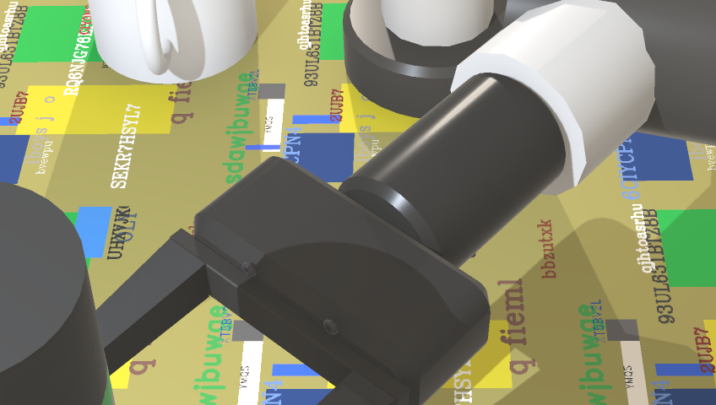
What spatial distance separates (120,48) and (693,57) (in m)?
0.383

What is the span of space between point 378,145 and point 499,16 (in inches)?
3.75

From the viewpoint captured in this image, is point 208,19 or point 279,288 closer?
point 279,288

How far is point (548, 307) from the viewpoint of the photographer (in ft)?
2.316

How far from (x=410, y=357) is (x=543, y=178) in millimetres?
97

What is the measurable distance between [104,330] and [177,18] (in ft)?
1.190

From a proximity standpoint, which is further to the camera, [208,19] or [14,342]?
[208,19]

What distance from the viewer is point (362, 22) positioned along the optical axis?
807 millimetres

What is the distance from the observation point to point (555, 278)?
2.358 feet

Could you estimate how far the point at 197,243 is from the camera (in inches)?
19.15

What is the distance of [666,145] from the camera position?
78.3cm

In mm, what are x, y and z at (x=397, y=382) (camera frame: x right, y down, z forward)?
(12, 53, 450)

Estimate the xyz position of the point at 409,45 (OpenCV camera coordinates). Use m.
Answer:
(0.027, -0.081, 0.792)

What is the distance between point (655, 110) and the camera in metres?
0.545

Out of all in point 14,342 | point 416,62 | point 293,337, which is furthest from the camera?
point 416,62

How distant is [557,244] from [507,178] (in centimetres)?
24.1

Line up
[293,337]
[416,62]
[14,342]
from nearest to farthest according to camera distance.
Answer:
[14,342] → [293,337] → [416,62]

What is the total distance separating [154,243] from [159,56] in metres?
0.098

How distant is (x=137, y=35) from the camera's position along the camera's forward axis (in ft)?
2.657

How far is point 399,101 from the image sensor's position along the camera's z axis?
79.5cm

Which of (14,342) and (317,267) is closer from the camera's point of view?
(14,342)

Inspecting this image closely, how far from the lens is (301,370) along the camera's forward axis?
68.3 centimetres

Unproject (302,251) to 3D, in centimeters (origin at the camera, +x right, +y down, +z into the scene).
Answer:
(-1.7, 1.5, 47.4)
